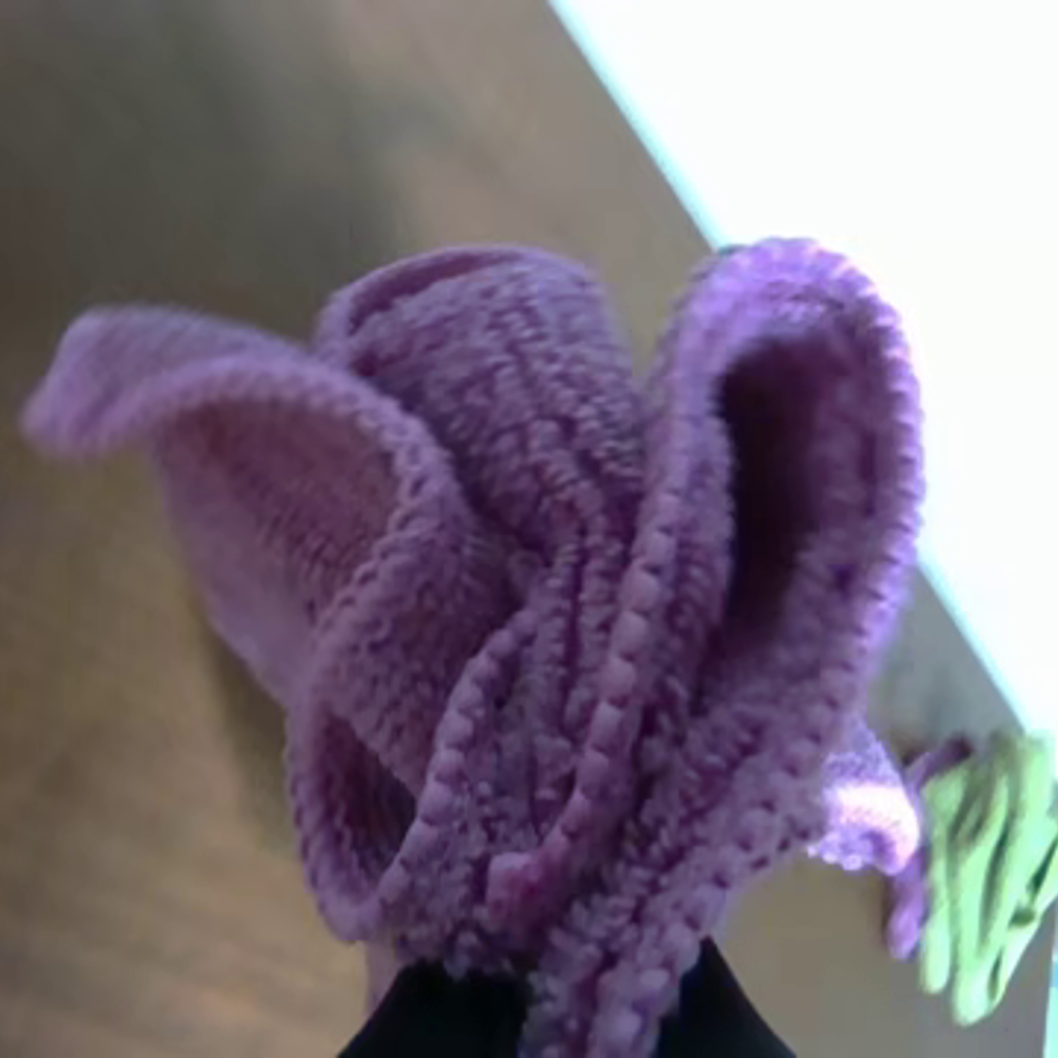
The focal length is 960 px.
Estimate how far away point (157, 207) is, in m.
0.211
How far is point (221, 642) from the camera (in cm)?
22.2
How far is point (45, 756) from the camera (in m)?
0.191
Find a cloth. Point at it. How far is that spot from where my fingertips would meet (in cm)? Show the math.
Where the fingertips would meet: pixel (536, 869), depth: about 9.5 cm
Cloth: pixel (1012, 847), depth: about 55.2 cm
Forward = object depth - fingertip depth = 55.2 - 9.5 = 45.7 cm
Right of the fingertips: about 27.2 cm
Down from the fingertips: about 15.0 cm
Total distance = sqrt(forward^2 + right^2 + down^2) = sqrt(45.7^2 + 27.2^2 + 15.0^2) = 55.3 cm
